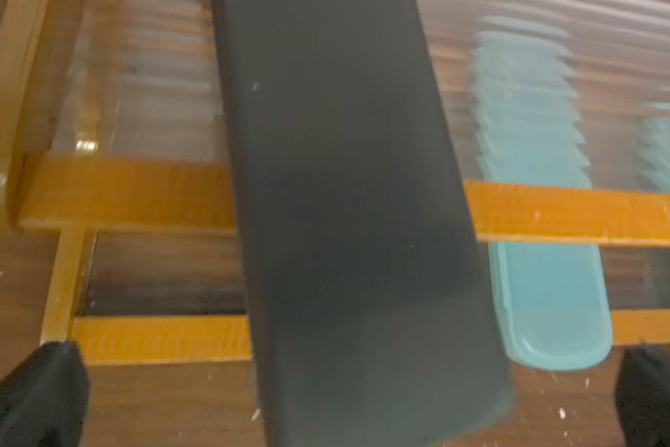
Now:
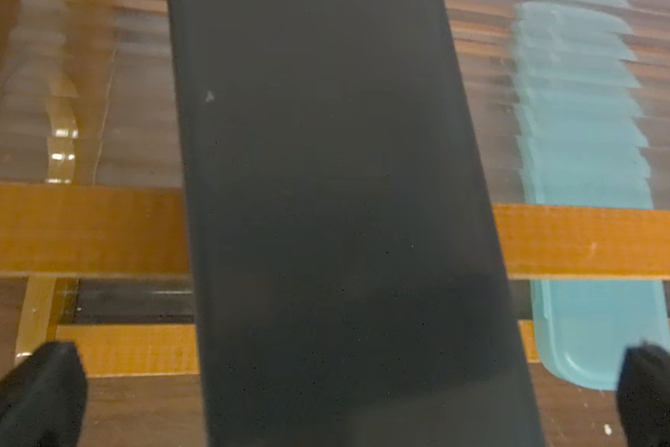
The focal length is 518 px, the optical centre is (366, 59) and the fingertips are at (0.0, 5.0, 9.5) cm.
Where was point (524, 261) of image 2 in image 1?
[485, 225]
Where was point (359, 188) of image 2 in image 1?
[363, 156]
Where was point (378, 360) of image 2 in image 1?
[380, 278]
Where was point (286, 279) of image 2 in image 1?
[311, 218]
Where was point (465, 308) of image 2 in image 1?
[442, 245]
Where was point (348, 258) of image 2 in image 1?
[356, 207]
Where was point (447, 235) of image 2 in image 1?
[426, 193]
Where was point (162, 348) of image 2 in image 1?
[169, 337]
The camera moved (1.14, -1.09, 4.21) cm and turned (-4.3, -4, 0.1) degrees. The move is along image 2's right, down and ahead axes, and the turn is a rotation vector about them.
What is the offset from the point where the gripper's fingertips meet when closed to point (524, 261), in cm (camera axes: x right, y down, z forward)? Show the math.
Same point in image 1: (485, 225)
Lens distortion: small
Without the rotation = (485, 225) rotated by (4.3, 4, -0.1) degrees = (521, 185)
Disparity in y = 185 − 261 = -76 px
Pixels from centre = 185 − 59 = 126 px
Depth = (focal length × move down − pixels from centre × move ahead) ÷ disparity = (518 × (-1.09) − 126 × 4.21) ÷ (-76) = (-564.62 − 530.46) ÷ (-76) = -1095.08 ÷ (-76) = 14.4 cm
Right of the camera ≈ 4.4 cm
Down from the camera ≈ 5.3 cm
From the fingertips = (right, down, depth) − fingertips = (4.4, 5.3, 14.4) − (0.0, 5.0, 9.5) = (4.4, 0.3, 4.9) cm
Would closing now pinch that exact spot? no
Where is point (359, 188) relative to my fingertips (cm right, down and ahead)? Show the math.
Same point in image 1: (363, 156)
Lens distortion: small
Without the rotation = (363, 156) rotated by (4.3, 4, -0.1) degrees = (399, 116)
Disparity in y = 116 − 188 = -72 px
Pixels from centre = 116 − 59 = 57 px
Depth = (focal length × move down − pixels from centre × move ahead) ÷ disparity = (518 × (-1.09) − 57 × 4.21) ÷ (-72) = (-564.62 − 239.97) ÷ (-72) = -804.59 ÷ (-72) = 11.2 cm
Right of the camera ≈ -0.2 cm
Down from the camera ≈ 2.6 cm
From the fingertips = (right, down, depth) − fingertips = (-0.2, 2.6, 11.2) − (0.0, 5.0, 9.5) = (-0.2, -2.4, 1.7) cm
Would closing now pinch that exact spot? no
